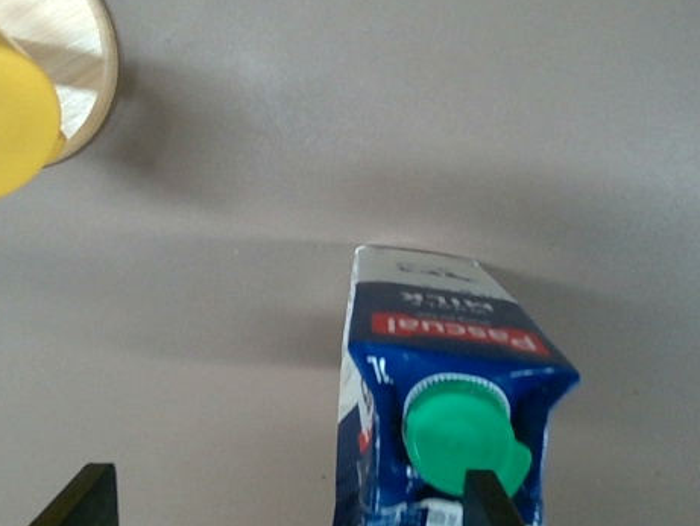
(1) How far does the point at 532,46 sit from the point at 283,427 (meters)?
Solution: approx 0.280m
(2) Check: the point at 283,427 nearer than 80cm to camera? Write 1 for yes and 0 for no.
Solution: 1
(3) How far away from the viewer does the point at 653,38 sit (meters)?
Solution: Close to 0.340m.
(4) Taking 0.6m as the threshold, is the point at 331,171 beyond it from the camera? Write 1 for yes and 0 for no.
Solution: 0
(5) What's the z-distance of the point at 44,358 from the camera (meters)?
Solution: Close to 0.385m.
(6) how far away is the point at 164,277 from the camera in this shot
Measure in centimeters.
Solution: Roughly 37.2cm from the viewpoint.
